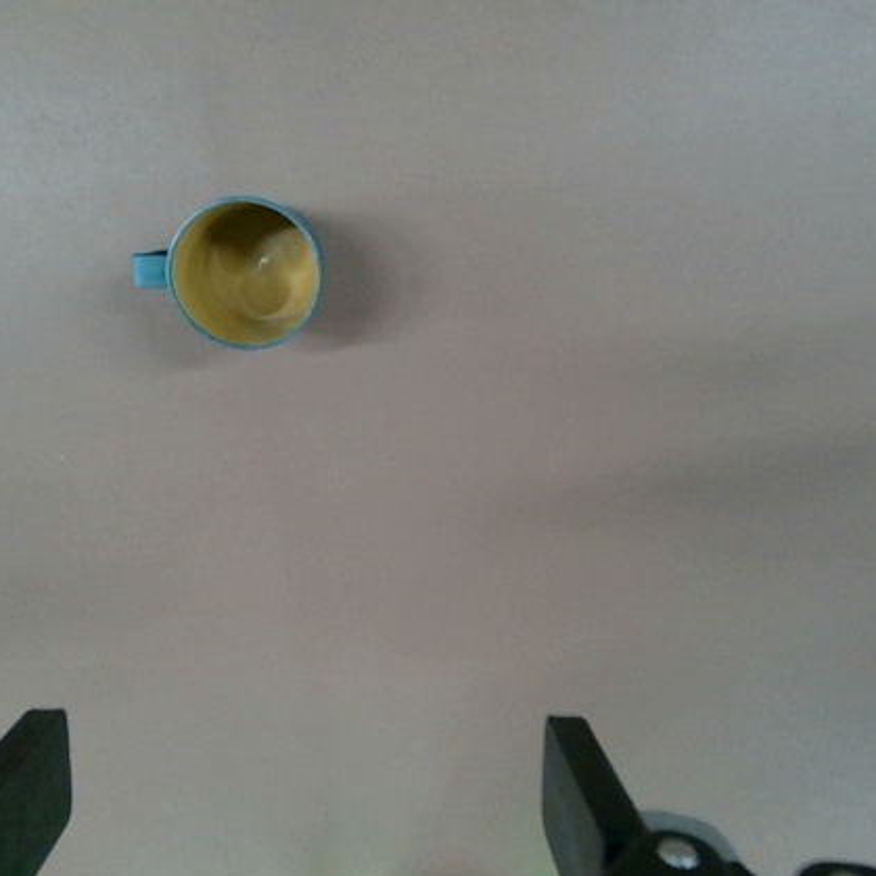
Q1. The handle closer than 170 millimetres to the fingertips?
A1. No.

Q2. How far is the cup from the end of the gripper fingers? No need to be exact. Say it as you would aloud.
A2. Four hundred four millimetres.

